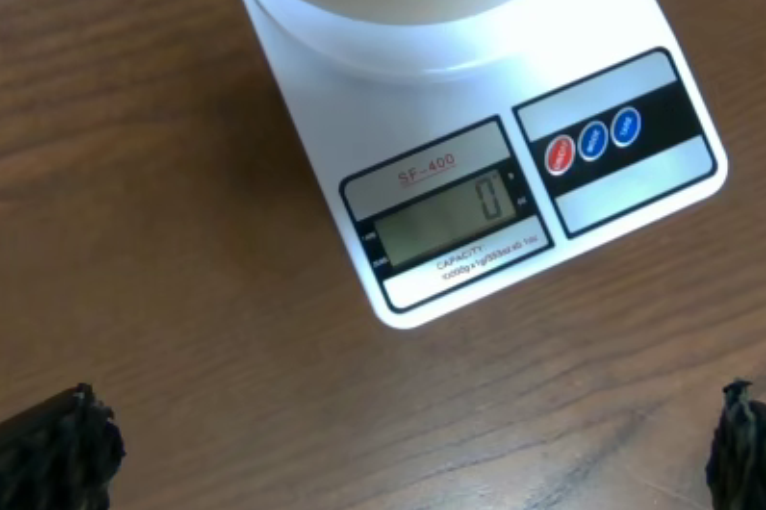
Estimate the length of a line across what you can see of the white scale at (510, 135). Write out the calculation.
Real span ≈ 15.0 cm
Opposite edges: (306, 150), (655, 1)
Apparent span = sqrt((655 - 306)^2 + (150 - 1)^2) = 379 px
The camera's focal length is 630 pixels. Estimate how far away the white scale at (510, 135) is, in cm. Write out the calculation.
Depth = focal length * real span / apparent span = 630 * 15.0 / 379 = 24.9 cm
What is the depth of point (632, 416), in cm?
24.4
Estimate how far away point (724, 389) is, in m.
0.244
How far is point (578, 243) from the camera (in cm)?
24.0
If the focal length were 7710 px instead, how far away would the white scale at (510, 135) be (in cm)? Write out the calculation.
Depth = focal length * real span / apparent span = 7710 * 15.0 / 379 = 305.1 cm
